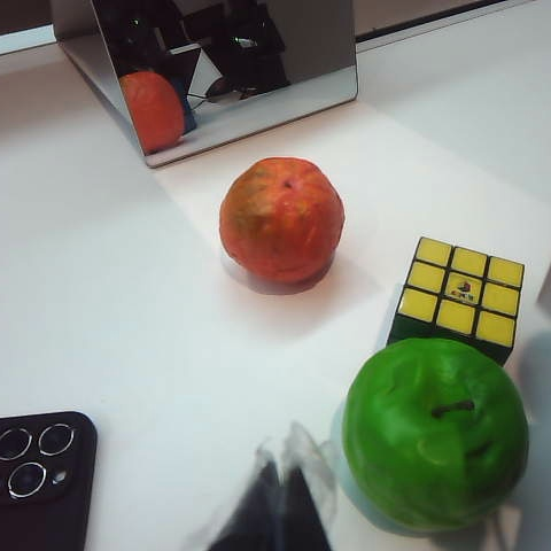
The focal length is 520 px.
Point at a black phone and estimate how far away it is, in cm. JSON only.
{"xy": [12, 476], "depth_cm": 23.7}
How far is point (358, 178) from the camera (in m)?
0.400
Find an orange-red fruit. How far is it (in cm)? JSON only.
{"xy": [281, 218], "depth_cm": 28.2}
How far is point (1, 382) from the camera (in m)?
0.277
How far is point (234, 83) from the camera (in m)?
0.396
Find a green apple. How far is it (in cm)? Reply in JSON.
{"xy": [436, 445], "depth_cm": 19.8}
